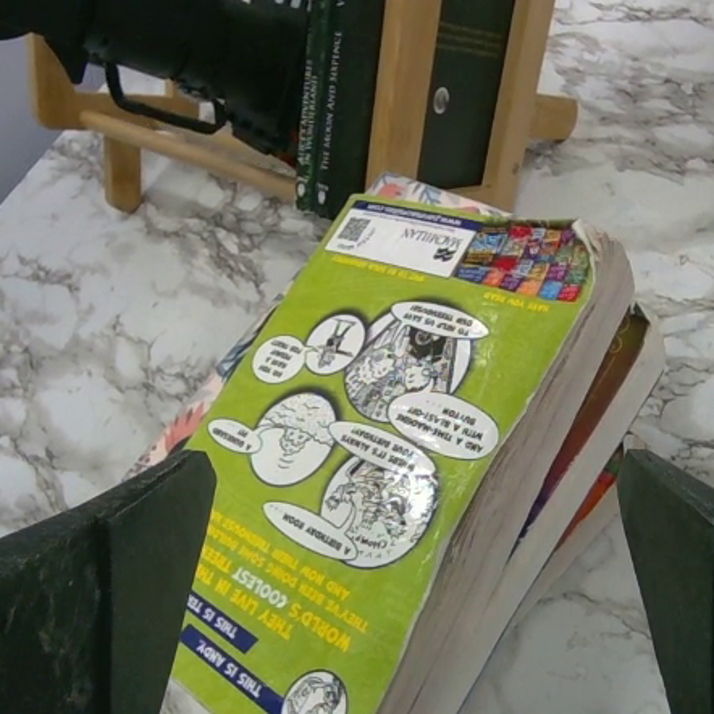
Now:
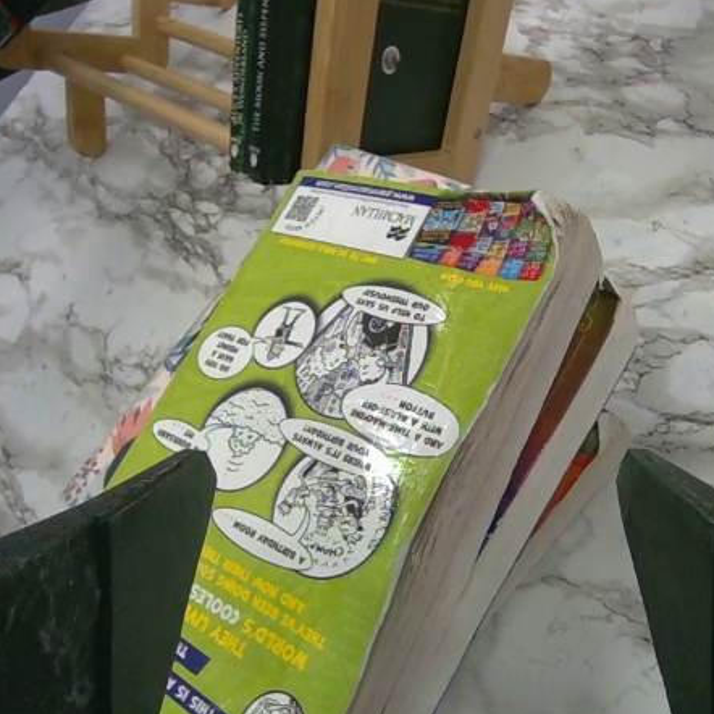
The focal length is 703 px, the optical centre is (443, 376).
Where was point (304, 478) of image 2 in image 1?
[351, 476]
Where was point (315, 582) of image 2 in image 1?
[360, 571]
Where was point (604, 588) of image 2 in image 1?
[624, 606]
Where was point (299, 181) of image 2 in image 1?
[351, 204]
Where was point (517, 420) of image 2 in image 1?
[551, 431]
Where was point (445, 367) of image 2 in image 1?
[486, 378]
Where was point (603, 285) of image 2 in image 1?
[634, 310]
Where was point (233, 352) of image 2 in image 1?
[286, 359]
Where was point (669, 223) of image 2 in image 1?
[696, 258]
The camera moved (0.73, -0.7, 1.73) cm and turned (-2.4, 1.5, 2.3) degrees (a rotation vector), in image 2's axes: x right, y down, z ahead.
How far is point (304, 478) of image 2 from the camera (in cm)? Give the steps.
Same point in image 1: (351, 476)
Lens distortion: small
With the camera's turn undone = (351, 476) rotated by (2.4, -1.5, -2.3) degrees = (336, 450)
Shift in x = 336 − 304 = 32 px
Pixels from centre = 336 − 443 = -107 px
Depth = (focal length × move right − pixels from centre × move ahead) ÷ shift = (703 × 0.73 − (-107) × 1.73) ÷ 32 = (513.19 − (-185.11)) ÷ 32 = 698.3 ÷ 32 = 21.8 cm
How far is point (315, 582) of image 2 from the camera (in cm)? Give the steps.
Same point in image 1: (360, 571)
Lens distortion: small
With the camera's turn undone = (360, 571) rotated by (2.4, -1.5, -2.3) degrees = (350, 544)
Shift in y = 544 − 582 = -38 px
Pixels from centre = 544 − 376 = 168 px
Depth = (focal length × move down − pixels from centre × move ahead) ÷ shift = (703 × (-0.7) − 168 × 1.73) ÷ (-38) = (-492.1 − 290.64) ÷ (-38) = -782.74 ÷ (-38) = 20.6 cm
